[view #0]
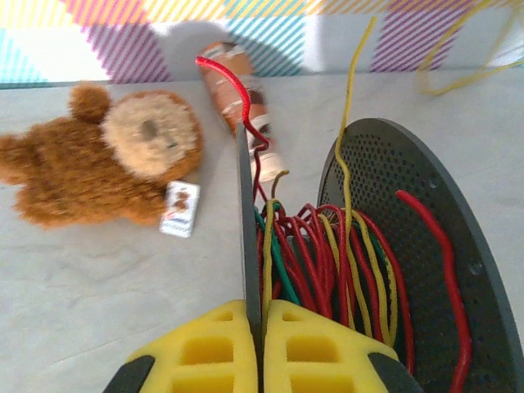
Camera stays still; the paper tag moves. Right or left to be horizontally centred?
Right
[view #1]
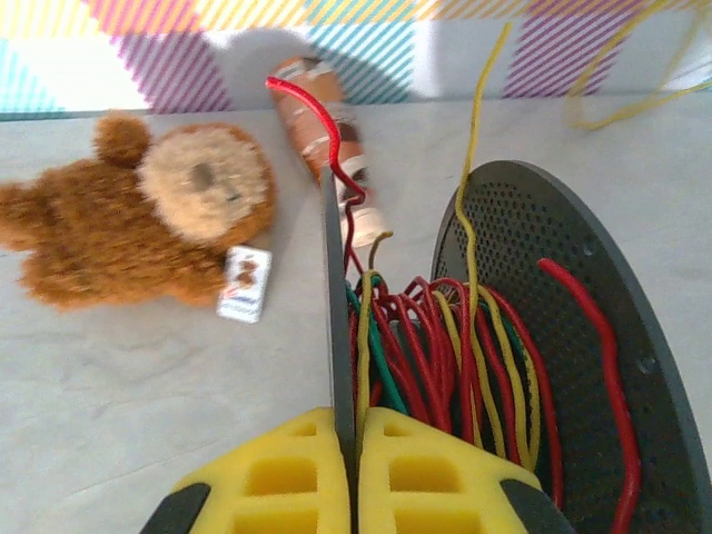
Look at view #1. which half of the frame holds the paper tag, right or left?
Left
